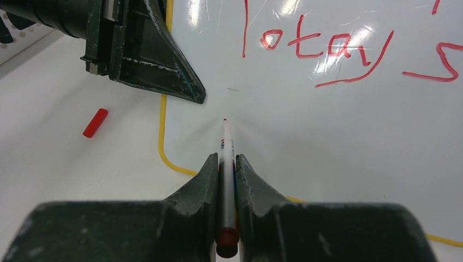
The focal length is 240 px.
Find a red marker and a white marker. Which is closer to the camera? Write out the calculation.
Red marker: pixel (101, 114), depth ≈ 32.9 cm
White marker: pixel (227, 234), depth ≈ 8.5 cm
Compare the depths: 8.5 < 32.9
Answer: white marker
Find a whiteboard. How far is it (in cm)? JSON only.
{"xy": [356, 139], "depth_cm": 23.0}
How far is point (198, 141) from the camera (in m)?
0.268
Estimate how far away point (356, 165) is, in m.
0.239
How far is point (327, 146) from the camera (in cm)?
23.8
